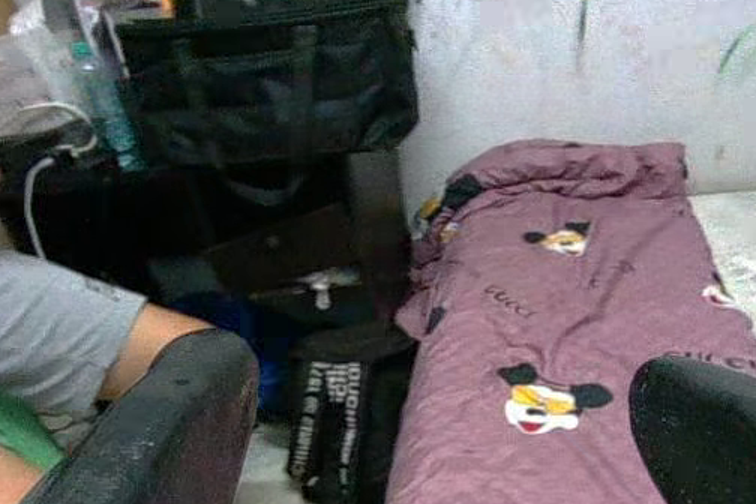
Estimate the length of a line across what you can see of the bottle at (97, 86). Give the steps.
Real size ≈ 24.4 cm
Edge pixels: (79, 42), (130, 168)
Size in the image = √((130 − 79)² + (168 − 42)²) = 136 px
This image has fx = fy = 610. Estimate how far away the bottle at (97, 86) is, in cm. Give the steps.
Depth = focal length × real size / size in the image = 610 × 24.4 / 136 = 109.4 cm
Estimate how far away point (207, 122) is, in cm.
96.5
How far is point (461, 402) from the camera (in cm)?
75.8
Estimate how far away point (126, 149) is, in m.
1.145
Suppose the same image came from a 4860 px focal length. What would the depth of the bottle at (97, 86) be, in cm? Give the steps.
Depth = focal length × real size / size in the image = 4860 × 24.4 / 136 = 871.9 cm
